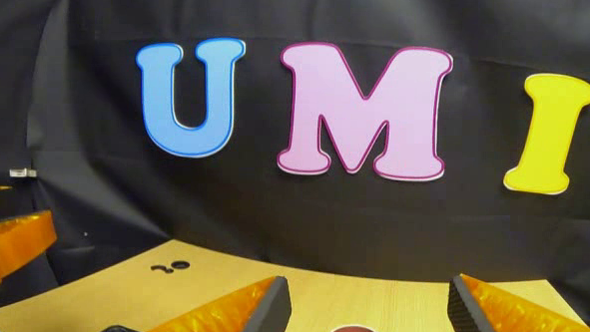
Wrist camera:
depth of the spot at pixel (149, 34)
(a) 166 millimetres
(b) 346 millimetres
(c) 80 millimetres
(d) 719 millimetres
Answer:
(d)
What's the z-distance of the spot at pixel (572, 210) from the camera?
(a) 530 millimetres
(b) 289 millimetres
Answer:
(a)
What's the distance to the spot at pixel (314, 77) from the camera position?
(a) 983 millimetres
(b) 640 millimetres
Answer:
(b)
